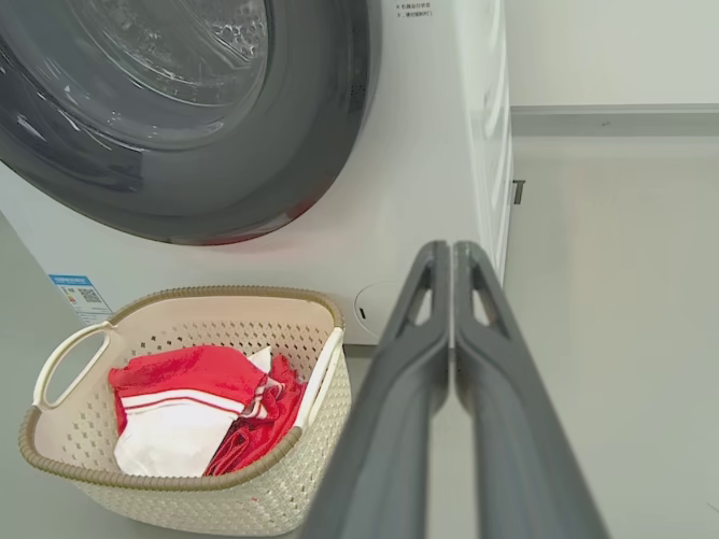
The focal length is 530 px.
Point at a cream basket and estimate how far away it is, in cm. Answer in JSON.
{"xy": [251, 501], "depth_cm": 45.4}
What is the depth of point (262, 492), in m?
0.447
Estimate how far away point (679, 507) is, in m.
0.490
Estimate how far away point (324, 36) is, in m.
0.387
